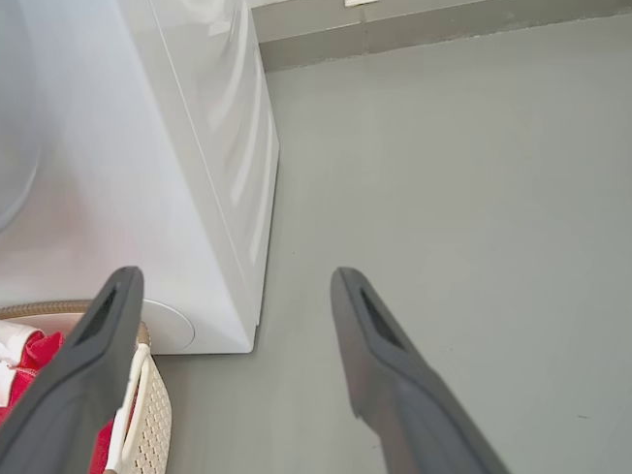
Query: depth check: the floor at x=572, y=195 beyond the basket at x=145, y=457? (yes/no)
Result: yes
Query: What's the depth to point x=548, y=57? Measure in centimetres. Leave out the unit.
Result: 91.2
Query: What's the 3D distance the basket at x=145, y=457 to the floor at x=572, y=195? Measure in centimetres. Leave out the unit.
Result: 58.5
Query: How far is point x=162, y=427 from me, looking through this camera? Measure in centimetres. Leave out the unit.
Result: 45.4
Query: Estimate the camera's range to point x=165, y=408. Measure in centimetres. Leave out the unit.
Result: 46.6
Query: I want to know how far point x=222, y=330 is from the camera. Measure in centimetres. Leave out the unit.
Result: 49.7
